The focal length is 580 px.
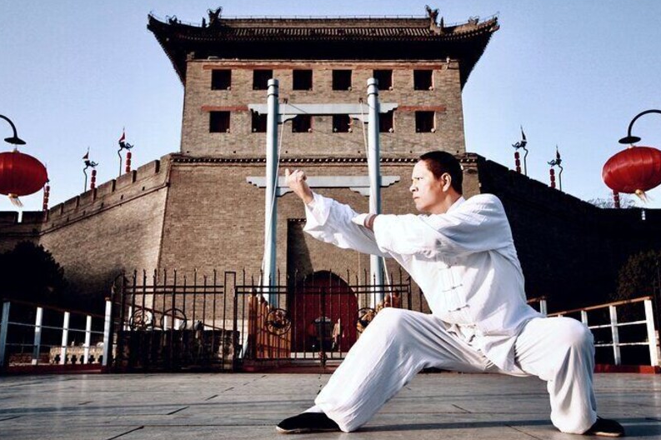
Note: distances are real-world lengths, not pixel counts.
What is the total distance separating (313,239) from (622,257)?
13.3 metres

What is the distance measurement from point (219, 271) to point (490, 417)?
14856 millimetres

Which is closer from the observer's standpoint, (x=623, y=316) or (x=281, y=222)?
(x=623, y=316)

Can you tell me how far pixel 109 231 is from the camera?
68.3 ft

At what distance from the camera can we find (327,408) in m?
1.99

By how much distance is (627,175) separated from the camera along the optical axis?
7.79 meters

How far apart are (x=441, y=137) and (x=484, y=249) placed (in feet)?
54.8

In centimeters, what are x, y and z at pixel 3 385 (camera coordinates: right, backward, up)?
(-280, -496, -142)

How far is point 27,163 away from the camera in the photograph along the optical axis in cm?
676

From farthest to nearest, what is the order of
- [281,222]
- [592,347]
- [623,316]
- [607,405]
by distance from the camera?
[281,222], [623,316], [607,405], [592,347]

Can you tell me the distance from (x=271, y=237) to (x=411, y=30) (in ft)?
39.2

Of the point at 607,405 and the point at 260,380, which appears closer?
the point at 607,405

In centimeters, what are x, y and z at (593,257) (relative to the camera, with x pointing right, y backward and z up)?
(1013, -2260, -143)

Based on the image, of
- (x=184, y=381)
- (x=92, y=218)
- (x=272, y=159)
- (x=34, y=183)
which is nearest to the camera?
(x=184, y=381)

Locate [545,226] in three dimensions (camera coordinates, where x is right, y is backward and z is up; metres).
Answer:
(7.75, -21.12, -0.22)

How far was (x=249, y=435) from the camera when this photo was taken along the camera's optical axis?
1.90m

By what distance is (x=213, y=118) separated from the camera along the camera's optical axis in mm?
18352

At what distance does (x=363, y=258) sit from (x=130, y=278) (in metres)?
8.17

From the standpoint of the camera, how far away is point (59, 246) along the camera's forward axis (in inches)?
899

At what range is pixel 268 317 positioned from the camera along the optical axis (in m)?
8.72

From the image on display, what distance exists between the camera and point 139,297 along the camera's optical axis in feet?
58.9

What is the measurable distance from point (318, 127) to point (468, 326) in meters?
16.5
